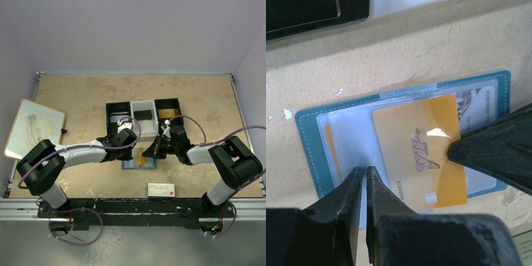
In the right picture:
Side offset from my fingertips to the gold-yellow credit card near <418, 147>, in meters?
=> Right 0.037 m
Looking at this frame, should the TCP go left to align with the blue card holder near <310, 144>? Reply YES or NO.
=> YES
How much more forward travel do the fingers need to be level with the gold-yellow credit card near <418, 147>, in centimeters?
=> Approx. 1.3 cm
